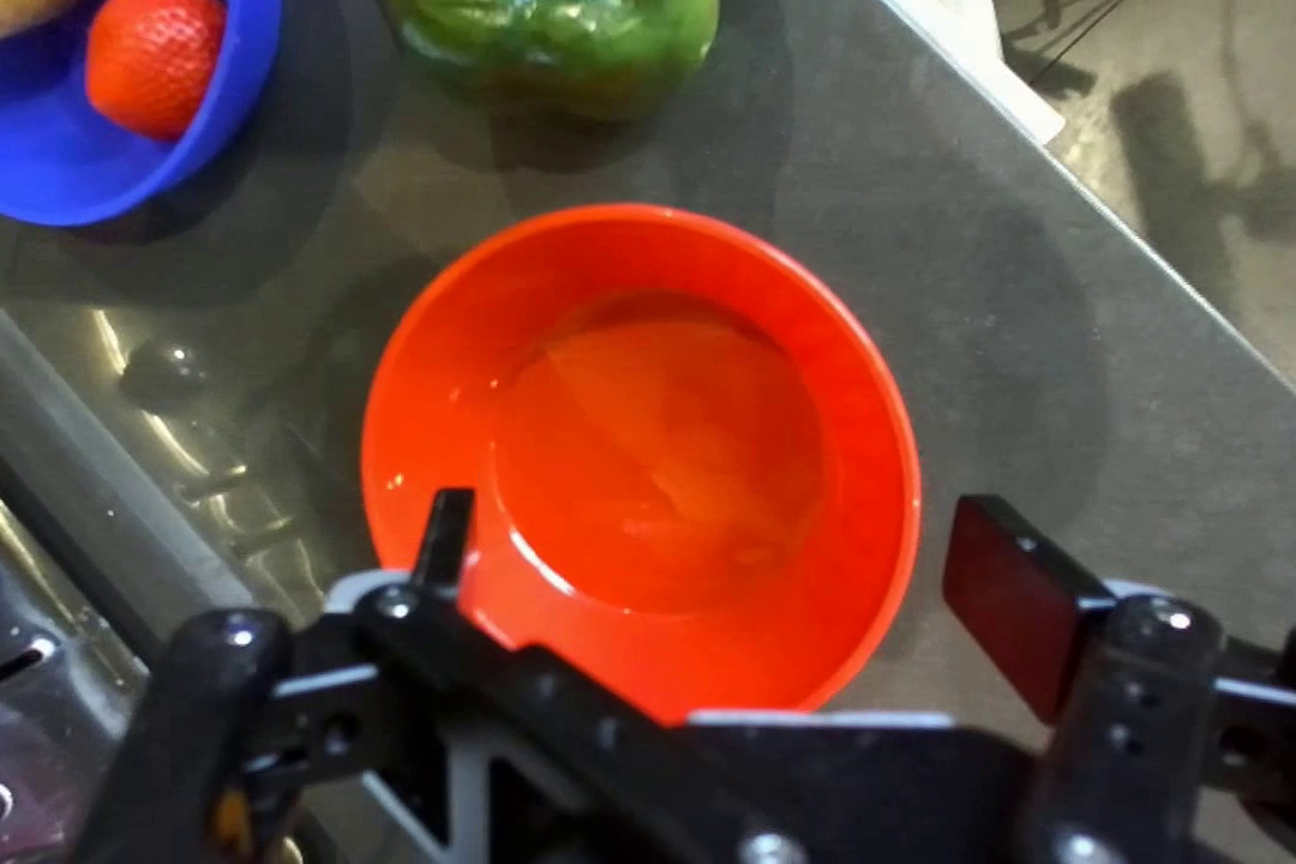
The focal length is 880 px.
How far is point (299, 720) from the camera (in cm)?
10.9
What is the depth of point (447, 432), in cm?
25.7
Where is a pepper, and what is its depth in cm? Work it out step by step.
Position in the image: (561, 47)
Edges: (425, 61), (703, 61)
Size in pixels = 703 - 425 = 278 px
True size: about 5.8 cm
Depth = focal length * true size / size in pixels = 880 * 5.8 / 278 = 18.4 cm
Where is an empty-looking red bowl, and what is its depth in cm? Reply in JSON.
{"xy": [652, 457], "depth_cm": 25.6}
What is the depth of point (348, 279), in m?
0.278
